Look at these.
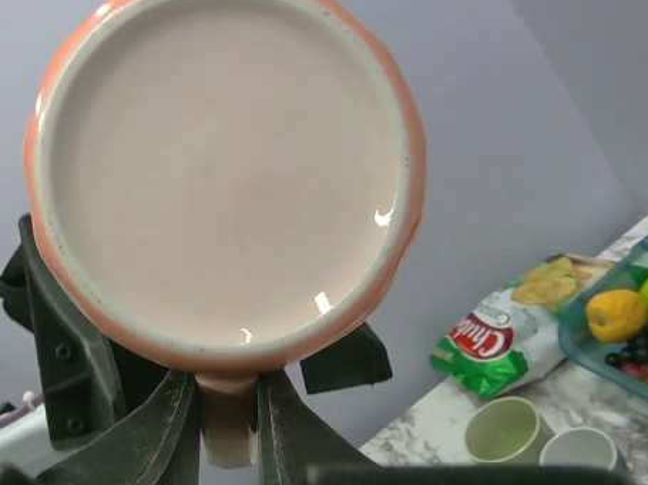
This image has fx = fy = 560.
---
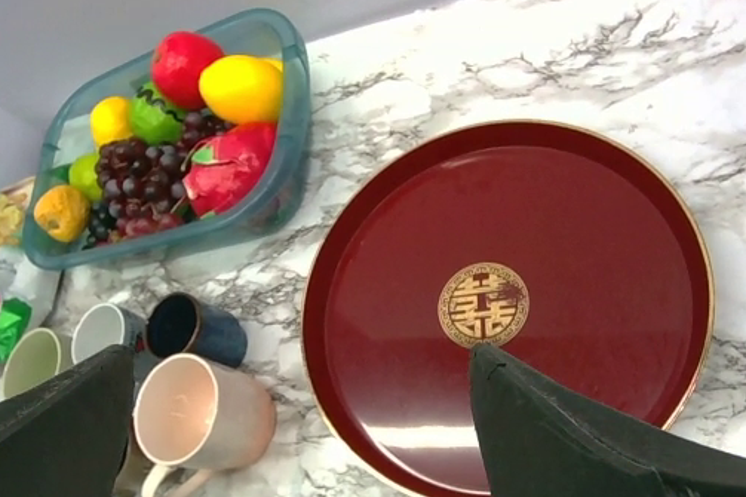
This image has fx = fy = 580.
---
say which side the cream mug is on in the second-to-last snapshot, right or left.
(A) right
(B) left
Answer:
B
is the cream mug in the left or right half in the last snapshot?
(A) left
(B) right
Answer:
A
